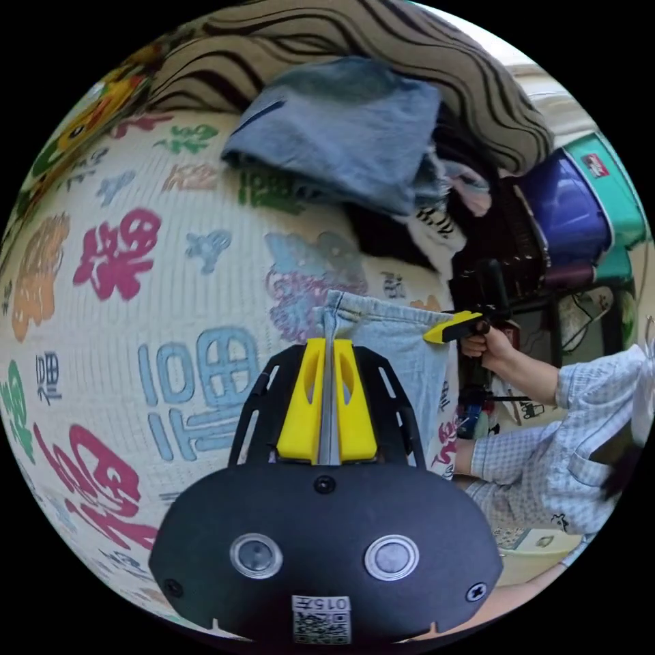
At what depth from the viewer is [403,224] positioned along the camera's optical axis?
0.287 meters

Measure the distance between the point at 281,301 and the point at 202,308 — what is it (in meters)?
0.083

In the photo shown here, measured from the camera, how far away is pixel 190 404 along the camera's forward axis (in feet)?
0.458

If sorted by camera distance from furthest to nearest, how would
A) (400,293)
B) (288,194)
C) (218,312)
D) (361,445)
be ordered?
(400,293) > (288,194) > (218,312) > (361,445)

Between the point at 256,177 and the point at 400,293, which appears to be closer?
the point at 256,177

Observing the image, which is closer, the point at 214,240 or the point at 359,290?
the point at 214,240

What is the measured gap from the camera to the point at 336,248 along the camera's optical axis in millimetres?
255

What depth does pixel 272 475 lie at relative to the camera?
47mm

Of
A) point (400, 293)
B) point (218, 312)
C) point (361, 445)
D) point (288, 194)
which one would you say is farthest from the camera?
point (400, 293)

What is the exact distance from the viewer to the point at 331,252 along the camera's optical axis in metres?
0.249

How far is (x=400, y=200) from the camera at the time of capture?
169mm

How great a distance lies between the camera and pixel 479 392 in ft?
2.829

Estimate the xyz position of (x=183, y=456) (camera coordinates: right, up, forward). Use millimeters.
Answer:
(-141, -117, 125)

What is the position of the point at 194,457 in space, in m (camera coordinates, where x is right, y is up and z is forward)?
(-0.131, -0.118, 0.131)

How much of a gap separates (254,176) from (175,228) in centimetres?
13.2

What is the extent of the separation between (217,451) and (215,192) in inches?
11.32

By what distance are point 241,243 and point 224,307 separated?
0.075 meters

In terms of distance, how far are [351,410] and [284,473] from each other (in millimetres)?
37

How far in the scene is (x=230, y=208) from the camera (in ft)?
0.581

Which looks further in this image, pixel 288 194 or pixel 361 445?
pixel 288 194

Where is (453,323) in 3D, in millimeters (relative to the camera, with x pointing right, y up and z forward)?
(166, 15, 230)

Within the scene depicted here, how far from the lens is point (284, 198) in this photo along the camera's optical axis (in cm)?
21.7

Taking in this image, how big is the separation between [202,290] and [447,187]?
1.097ft
